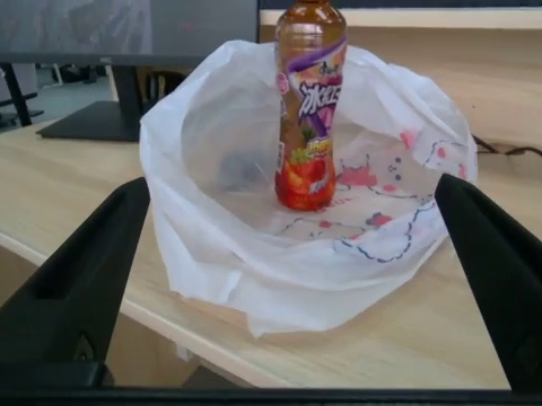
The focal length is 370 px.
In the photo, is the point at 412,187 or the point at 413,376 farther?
the point at 412,187

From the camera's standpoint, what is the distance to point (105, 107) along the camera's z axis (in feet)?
2.25

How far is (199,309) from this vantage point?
26.8cm

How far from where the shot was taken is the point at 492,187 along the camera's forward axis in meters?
0.42

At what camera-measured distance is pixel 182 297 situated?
0.28 m

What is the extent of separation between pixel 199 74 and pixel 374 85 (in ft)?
0.68

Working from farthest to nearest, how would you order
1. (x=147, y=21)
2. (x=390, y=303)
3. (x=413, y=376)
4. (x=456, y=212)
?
(x=147, y=21) → (x=390, y=303) → (x=413, y=376) → (x=456, y=212)

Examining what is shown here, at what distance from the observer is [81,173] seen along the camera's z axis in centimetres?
47.9

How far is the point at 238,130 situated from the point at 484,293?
35.5cm

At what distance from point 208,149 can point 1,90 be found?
954 mm

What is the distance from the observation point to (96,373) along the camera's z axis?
6.0 cm

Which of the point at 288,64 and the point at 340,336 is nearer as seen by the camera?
the point at 340,336

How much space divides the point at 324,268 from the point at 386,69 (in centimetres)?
25.0

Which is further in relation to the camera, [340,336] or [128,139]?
[128,139]

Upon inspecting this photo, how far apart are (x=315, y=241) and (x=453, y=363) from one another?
0.13m

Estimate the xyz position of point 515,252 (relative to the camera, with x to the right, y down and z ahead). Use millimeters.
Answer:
(58, 12, 88)

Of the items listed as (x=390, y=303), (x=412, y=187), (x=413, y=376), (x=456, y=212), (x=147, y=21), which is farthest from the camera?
(x=147, y=21)

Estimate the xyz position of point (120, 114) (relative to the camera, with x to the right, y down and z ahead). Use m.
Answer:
(-0.269, -0.158, 0.650)

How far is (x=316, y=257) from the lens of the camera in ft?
0.97

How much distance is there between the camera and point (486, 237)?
0.09m

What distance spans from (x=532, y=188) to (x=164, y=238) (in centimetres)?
40.7

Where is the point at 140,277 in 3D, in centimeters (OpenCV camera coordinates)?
(-10.9, 6.3, 30.5)

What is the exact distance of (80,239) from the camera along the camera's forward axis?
8.8 centimetres
